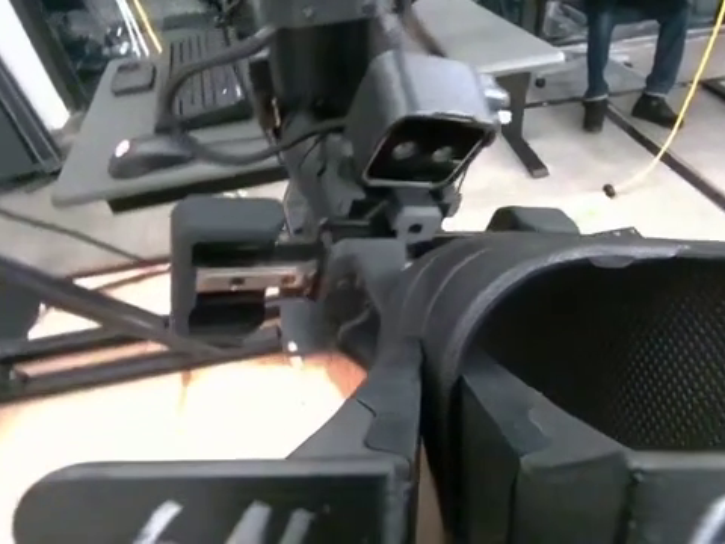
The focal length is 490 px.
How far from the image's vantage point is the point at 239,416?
47.7 centimetres

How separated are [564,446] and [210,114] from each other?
2.725 ft

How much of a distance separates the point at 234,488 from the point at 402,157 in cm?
17.1

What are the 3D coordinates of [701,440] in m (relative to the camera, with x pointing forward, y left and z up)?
(0.142, -0.103, -0.051)

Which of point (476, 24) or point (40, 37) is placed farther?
point (40, 37)

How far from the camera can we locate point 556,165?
2.27 meters

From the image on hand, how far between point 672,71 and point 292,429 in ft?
9.00

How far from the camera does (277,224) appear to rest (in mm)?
187

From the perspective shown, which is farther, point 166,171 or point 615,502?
point 166,171

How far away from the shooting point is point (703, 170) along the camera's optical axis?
221.9 centimetres

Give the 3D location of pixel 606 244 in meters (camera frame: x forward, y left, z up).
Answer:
(0.098, -0.050, 0.006)

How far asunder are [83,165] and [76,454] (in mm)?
461

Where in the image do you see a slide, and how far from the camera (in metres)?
(607, 378), 0.145 metres

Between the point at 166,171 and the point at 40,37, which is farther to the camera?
the point at 40,37

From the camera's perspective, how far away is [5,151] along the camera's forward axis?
99.96 inches

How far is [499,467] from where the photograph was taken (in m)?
0.07

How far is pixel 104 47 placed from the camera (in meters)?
3.15

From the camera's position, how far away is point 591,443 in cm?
6.0
